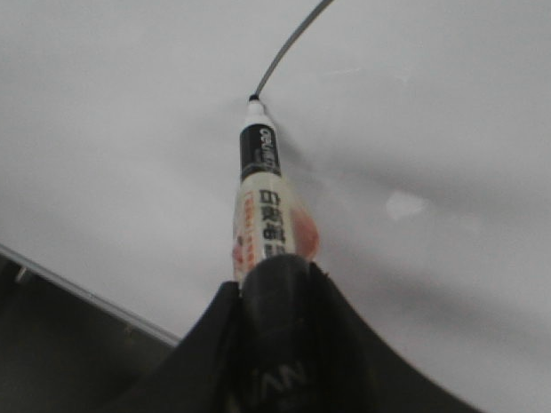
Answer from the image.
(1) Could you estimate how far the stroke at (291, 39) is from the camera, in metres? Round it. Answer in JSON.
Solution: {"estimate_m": 0.17}
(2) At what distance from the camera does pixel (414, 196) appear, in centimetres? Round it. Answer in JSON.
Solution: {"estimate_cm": 18}
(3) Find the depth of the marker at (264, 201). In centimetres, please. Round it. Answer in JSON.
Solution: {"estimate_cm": 15}
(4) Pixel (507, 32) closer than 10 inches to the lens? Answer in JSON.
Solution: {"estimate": true}
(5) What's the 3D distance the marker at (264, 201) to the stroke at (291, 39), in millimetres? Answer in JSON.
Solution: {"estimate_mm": 66}
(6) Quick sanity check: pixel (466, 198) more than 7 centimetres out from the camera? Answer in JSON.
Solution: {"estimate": true}
